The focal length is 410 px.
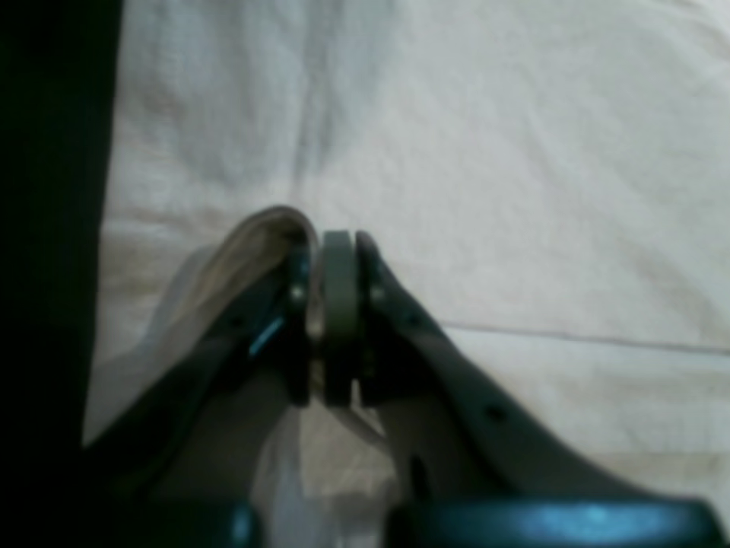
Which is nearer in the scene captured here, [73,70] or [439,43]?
[73,70]

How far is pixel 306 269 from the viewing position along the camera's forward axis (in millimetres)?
100

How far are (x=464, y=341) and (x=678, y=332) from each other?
10.8 centimetres

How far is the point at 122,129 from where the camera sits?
12.5cm

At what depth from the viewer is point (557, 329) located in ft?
0.567

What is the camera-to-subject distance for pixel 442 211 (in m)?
0.161

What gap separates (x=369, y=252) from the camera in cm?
10.6

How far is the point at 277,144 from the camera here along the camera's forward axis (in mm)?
142

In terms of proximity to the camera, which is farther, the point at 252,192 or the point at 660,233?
the point at 660,233

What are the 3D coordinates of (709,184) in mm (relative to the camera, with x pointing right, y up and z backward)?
(165, 43, -212)

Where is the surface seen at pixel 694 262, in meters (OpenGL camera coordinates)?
(0.151, 0.005, -0.202)

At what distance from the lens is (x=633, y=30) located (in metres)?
0.205

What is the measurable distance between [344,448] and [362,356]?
58 mm

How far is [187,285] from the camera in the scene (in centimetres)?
12.7

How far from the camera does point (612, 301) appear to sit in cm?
18.3

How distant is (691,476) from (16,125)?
0.292 m

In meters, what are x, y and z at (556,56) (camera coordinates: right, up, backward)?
(0.083, 0.095, -0.188)

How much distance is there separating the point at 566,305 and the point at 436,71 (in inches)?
4.23

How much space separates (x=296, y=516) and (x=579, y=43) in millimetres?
226

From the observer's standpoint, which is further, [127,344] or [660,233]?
[660,233]

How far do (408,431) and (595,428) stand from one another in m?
0.132
